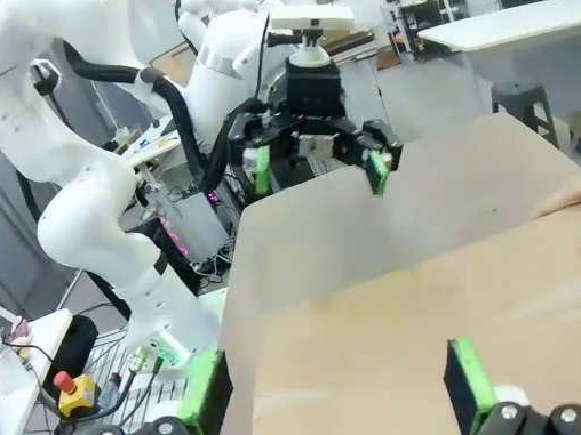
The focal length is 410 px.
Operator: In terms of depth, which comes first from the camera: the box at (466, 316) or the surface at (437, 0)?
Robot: The box at (466, 316)
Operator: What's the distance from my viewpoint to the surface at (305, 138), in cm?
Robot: ~36.1 cm
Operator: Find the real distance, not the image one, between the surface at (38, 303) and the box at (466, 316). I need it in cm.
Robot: ~311.2 cm
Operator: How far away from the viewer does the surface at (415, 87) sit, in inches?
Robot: ~133.8 in
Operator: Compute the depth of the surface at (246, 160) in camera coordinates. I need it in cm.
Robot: ~33.7 cm
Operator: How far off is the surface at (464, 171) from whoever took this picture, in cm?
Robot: ~63.9 cm
